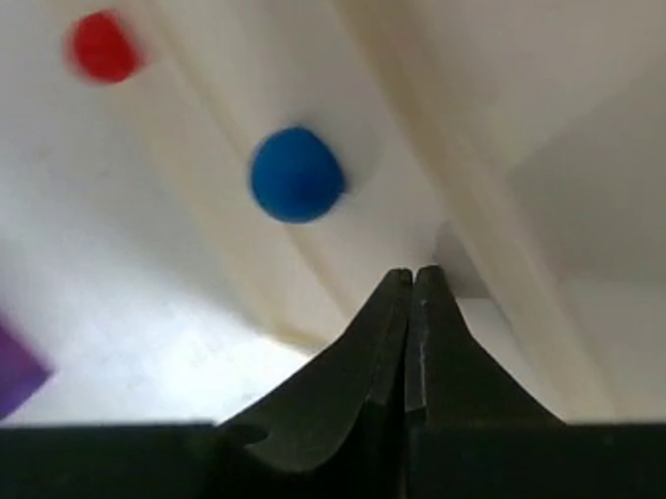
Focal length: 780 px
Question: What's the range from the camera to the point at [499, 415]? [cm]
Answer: 8.0 centimetres

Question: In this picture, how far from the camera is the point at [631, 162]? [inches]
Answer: 3.6 inches

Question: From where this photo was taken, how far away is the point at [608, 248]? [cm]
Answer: 10.5 centimetres

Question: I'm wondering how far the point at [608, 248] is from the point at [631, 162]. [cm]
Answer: 1.7 centimetres

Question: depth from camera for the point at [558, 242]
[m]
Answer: 0.112 metres

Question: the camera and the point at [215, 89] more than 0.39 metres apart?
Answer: No

